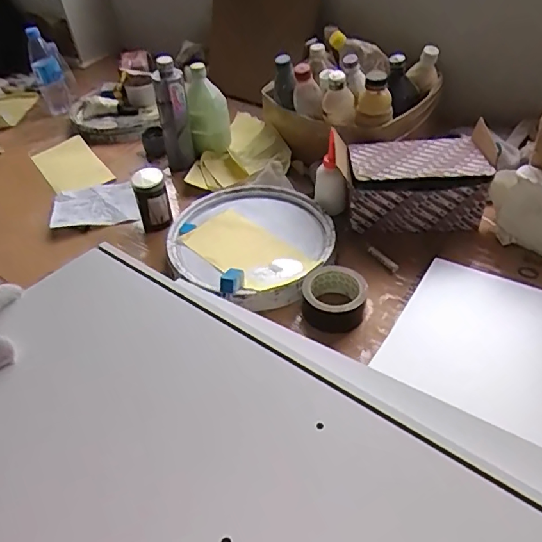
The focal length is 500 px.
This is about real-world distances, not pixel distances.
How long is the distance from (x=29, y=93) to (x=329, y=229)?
27.92 inches

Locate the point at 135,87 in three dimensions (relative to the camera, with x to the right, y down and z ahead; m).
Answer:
(-0.276, -0.374, 1.017)

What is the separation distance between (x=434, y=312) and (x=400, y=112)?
0.368 m

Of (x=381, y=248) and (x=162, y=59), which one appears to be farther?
(x=381, y=248)

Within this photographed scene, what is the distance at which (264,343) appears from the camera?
16.01 inches

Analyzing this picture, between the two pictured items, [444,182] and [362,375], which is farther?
[444,182]

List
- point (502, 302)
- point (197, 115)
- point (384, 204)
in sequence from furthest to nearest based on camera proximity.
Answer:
point (197, 115), point (384, 204), point (502, 302)

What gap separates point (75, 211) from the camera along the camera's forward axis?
2.957 feet

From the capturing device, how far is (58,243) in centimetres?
88.0

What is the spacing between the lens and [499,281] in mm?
743

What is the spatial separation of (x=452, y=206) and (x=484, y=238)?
0.084 metres

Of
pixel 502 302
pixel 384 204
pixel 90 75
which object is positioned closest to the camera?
pixel 502 302

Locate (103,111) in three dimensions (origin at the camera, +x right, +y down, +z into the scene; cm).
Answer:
(-34.1, -32.4, 101.7)

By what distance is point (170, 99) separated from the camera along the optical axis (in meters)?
0.867

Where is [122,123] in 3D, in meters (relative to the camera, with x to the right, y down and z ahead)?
(-0.314, -0.313, 1.059)

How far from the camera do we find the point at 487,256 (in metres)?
0.822

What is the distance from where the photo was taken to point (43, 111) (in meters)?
1.042

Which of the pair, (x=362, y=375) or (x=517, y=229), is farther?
(x=517, y=229)

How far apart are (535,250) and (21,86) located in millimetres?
1061

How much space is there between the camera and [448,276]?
75.4cm

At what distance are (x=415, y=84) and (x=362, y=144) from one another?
0.186 meters

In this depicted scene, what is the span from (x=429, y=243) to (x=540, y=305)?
0.206 m

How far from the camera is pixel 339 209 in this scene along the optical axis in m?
0.877
